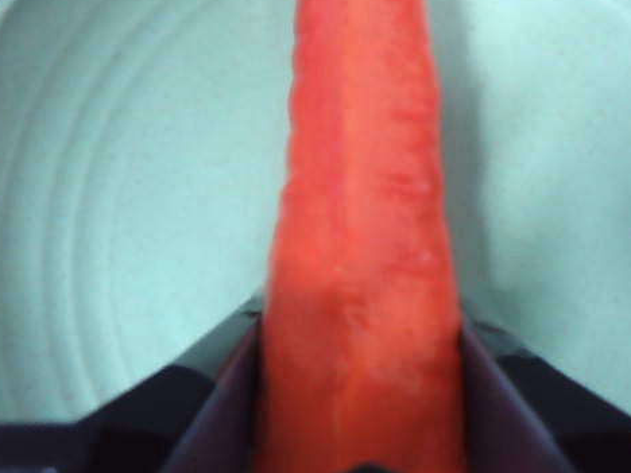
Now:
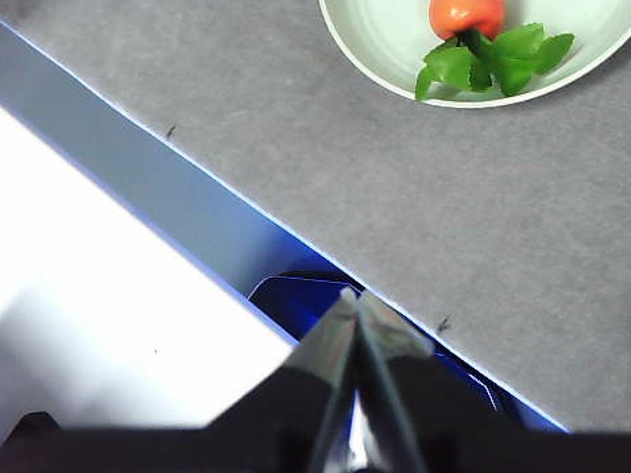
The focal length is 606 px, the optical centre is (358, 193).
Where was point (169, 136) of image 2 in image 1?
out of view
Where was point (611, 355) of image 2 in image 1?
out of view
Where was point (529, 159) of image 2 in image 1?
out of view
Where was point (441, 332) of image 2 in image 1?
out of view
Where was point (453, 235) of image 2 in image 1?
out of view
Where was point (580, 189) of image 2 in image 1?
out of view
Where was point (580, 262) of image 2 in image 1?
out of view
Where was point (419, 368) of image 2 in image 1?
on the gripper
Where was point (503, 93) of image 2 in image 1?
out of view
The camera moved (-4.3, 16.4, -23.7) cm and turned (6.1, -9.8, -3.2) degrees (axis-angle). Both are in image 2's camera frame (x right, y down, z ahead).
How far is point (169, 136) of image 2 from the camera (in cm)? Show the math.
Match in image 1: out of view, so can't triangulate
Depth by eye ≈ 40.1 cm
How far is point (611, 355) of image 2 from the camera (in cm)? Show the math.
Match in image 1: out of view, so can't triangulate
Depth by eye ≈ 30.3 cm
